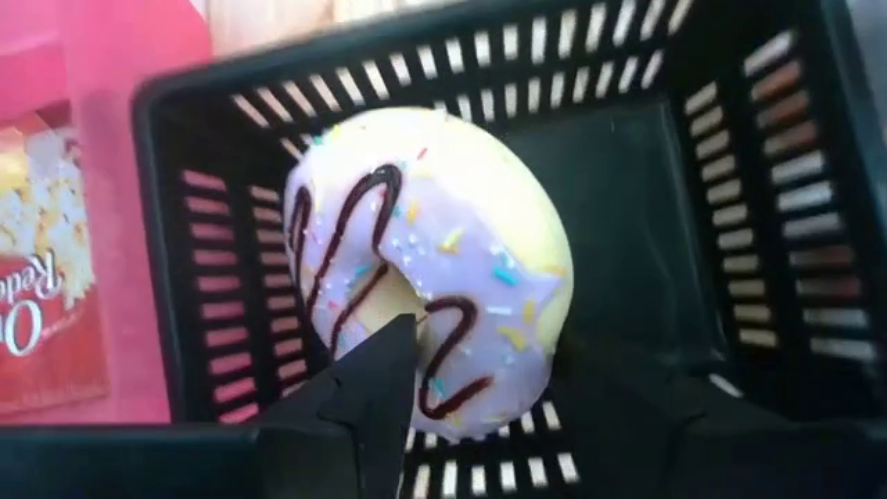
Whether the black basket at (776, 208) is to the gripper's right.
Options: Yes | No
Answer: Yes
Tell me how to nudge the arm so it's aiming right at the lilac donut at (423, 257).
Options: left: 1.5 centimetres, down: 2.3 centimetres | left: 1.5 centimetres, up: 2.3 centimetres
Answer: left: 1.5 centimetres, up: 2.3 centimetres
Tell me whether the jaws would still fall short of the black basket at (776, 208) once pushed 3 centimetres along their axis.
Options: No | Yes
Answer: No
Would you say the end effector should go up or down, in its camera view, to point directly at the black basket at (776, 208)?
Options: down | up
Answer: up
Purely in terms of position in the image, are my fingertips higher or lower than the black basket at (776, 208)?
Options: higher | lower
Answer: lower
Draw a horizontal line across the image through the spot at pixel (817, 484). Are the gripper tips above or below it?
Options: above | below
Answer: above
